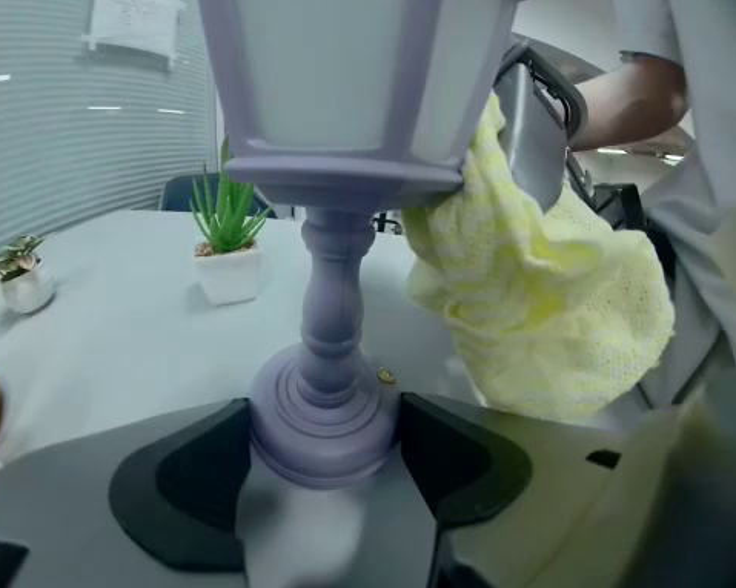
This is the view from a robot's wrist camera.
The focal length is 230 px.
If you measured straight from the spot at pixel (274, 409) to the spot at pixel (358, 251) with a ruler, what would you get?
2.9 in.

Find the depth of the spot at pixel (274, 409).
3.3 in.

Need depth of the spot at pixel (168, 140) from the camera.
20.4 in.

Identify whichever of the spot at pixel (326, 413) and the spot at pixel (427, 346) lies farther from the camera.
The spot at pixel (427, 346).

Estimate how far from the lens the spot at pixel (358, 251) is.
2.3 in.

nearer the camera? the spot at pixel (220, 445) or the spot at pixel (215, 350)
The spot at pixel (220, 445).

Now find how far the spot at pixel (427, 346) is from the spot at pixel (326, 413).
3.8 in.

